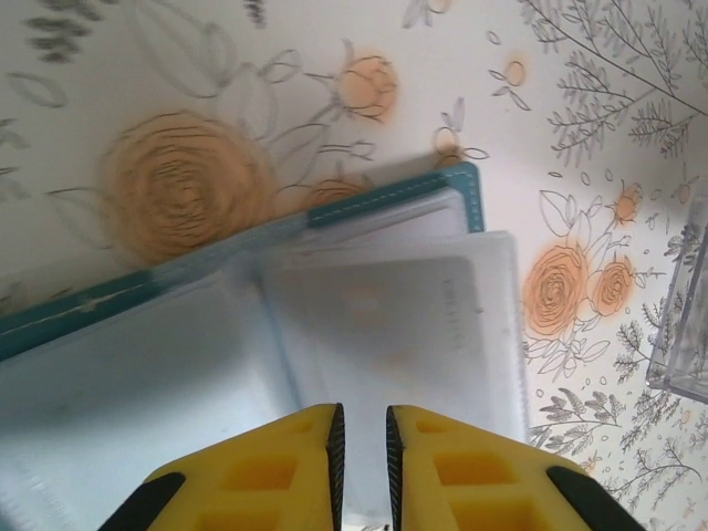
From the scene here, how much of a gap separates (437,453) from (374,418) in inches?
2.25

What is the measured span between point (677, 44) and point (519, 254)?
0.398ft

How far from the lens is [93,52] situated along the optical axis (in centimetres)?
9.0

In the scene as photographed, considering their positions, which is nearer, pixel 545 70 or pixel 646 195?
pixel 545 70

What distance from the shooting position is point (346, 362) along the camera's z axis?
118 mm

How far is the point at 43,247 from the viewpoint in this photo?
93 millimetres

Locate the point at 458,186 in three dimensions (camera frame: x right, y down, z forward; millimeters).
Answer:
(31, -25, 133)

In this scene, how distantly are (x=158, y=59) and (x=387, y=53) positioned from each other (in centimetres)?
6.1

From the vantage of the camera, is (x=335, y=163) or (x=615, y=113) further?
(x=615, y=113)

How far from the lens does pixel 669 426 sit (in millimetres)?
261

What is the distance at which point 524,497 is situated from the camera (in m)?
0.057

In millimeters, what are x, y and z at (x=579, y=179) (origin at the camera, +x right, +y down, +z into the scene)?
(89, -35, 173)

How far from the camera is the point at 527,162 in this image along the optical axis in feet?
0.515

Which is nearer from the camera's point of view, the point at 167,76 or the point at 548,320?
the point at 167,76

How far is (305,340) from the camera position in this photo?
0.385 ft

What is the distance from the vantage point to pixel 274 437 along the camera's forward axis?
7.4 cm

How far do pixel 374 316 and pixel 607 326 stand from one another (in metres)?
0.150

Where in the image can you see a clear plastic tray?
[686,321]
